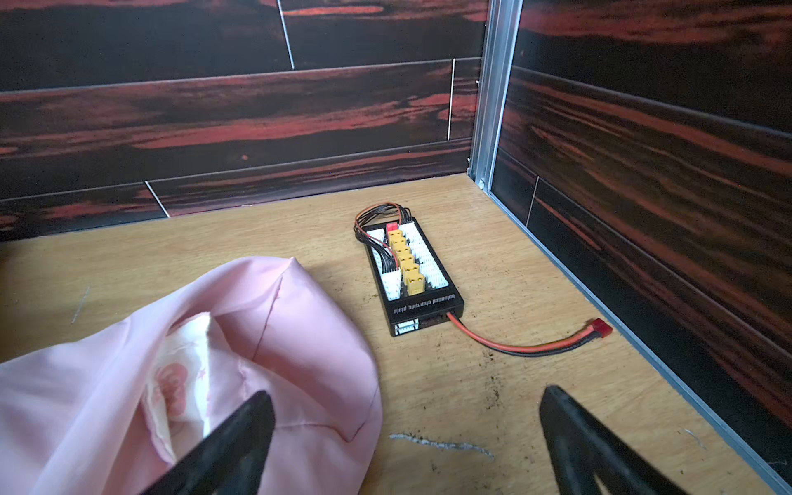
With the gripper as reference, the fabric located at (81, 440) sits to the left.
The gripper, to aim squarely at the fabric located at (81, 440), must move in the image down.
